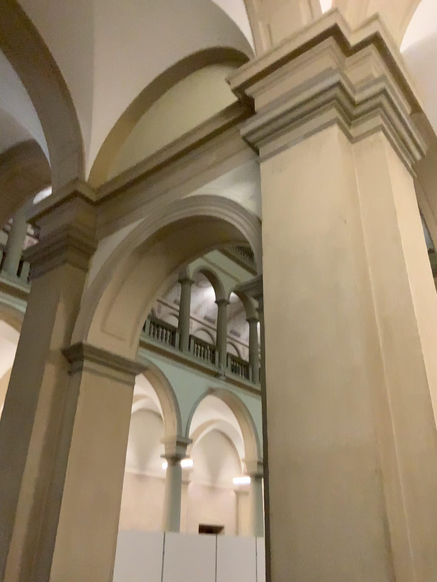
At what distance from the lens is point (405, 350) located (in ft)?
7.58

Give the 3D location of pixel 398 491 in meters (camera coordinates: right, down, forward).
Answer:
(0.75, 0.84, 2.04)

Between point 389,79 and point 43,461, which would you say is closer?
point 389,79

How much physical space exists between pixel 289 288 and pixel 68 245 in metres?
2.62

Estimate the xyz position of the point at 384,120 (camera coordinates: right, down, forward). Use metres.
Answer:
(1.05, -1.07, 3.10)

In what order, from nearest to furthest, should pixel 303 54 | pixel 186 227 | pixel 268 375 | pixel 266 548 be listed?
1. pixel 266 548
2. pixel 268 375
3. pixel 303 54
4. pixel 186 227

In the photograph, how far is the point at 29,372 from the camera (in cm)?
404

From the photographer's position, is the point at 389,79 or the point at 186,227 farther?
the point at 186,227

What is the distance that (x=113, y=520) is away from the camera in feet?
12.3

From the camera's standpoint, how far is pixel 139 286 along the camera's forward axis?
4379 millimetres

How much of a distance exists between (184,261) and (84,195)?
4.04 ft

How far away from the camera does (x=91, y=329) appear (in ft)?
13.5

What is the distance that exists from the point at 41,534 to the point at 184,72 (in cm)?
414

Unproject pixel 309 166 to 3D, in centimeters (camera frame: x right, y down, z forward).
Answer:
(53, -73, 288)

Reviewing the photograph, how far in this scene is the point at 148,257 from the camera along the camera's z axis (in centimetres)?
432

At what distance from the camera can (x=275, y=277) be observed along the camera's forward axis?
107 inches

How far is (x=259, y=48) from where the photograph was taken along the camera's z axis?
371cm

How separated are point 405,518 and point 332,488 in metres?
0.30

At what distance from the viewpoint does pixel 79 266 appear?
173 inches

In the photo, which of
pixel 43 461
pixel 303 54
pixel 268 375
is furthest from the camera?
pixel 43 461

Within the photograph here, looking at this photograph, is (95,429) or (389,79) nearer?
(389,79)

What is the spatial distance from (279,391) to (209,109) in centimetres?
281

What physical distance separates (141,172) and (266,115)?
5.10 ft
